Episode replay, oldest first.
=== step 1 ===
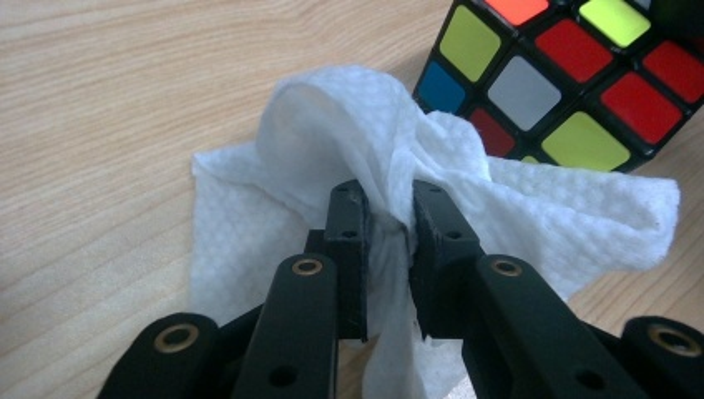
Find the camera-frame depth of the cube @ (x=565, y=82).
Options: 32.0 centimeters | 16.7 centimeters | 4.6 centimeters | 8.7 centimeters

8.7 centimeters

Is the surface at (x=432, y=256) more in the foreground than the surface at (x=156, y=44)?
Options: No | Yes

Yes

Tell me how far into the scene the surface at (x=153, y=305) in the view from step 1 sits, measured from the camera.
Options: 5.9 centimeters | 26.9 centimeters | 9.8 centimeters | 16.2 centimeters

9.8 centimeters

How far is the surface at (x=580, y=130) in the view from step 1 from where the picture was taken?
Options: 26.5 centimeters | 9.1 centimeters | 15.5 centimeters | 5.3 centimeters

9.1 centimeters

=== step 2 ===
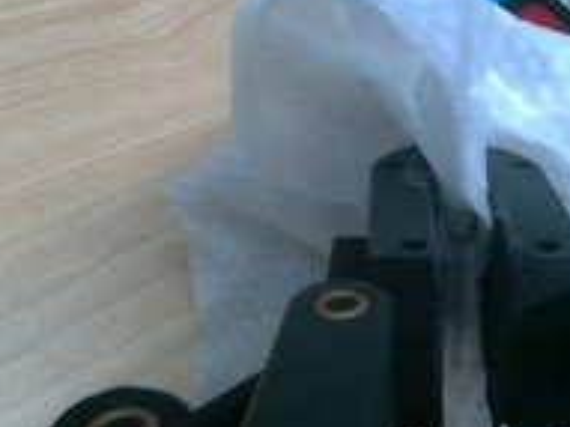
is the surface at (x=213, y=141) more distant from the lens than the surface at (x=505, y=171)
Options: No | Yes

Yes

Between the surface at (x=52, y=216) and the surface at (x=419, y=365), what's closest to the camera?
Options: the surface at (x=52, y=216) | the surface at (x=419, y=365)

the surface at (x=419, y=365)

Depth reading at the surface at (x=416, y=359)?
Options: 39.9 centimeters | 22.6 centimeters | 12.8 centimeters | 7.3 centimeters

7.3 centimeters

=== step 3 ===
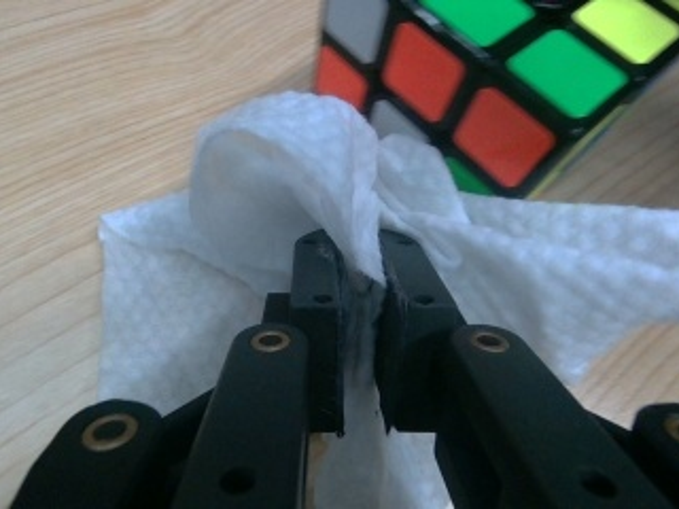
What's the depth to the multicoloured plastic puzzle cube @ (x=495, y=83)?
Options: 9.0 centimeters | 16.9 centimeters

9.0 centimeters

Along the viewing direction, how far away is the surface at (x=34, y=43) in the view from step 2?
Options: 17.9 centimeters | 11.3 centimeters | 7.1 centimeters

17.9 centimeters

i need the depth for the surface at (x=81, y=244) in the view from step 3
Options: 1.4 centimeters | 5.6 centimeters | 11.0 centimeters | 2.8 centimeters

11.0 centimeters

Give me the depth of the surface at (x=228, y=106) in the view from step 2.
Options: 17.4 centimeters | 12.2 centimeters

17.4 centimeters

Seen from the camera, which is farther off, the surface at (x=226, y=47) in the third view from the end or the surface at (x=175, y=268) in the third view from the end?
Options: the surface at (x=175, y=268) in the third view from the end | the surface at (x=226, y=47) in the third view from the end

the surface at (x=226, y=47) in the third view from the end

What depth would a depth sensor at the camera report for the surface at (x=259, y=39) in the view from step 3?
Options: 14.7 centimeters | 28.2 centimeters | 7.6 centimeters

14.7 centimeters

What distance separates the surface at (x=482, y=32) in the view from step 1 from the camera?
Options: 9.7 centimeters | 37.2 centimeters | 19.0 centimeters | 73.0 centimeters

9.7 centimeters

